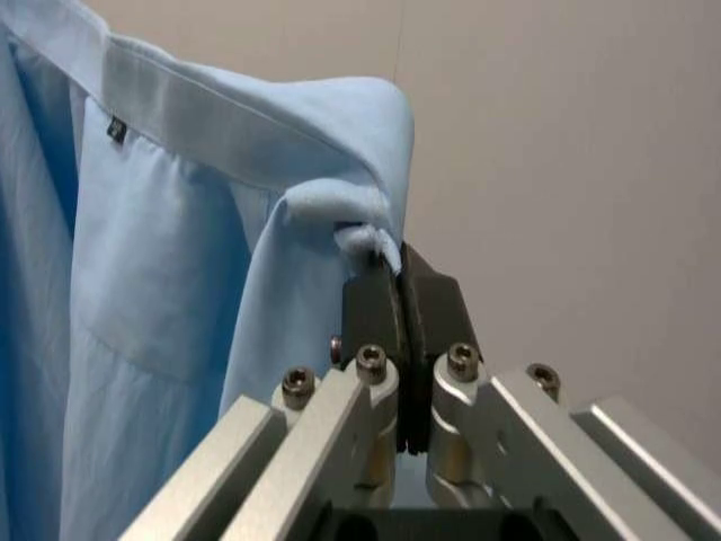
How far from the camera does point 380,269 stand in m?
0.137

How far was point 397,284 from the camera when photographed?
0.134 meters

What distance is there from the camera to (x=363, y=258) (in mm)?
141
